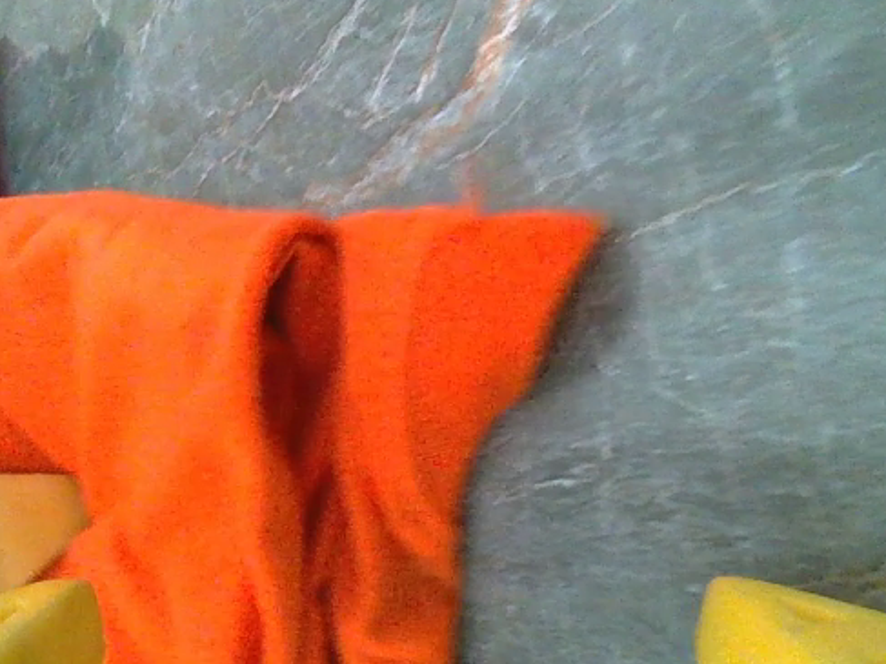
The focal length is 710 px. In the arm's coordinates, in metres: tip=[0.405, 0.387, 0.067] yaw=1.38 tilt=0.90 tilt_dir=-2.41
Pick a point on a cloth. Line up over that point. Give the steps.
Cloth: pixel (153, 361)
Where the gripper would land: (572, 554)
Error right in the picture ~ -0.065 m
Error up in the picture ~ 0.034 m
Picture right, in the arm's axes = (cos(yaw), sin(yaw)) = (cos(1.38), sin(1.38)) = (0.190, 0.982)
Picture up, in the arm's axes = (-sin(yaw), cos(yaw)) = (-0.982, 0.190)
Move = error right * picture right + error up * picture up = -0.065 * (0.190, 0.982) + 0.034 * (-0.982, 0.190) = (-0.046, -0.057) m
New position = tip + move = (0.405, 0.387) + (-0.046, -0.057) = (0.359, 0.330) m
Length of the move = sqrt((-0.046)**2 + (-0.057)**2) = 0.073 m
Lined up already (within 0.02 m)? 0.073 >= 0.02, so no
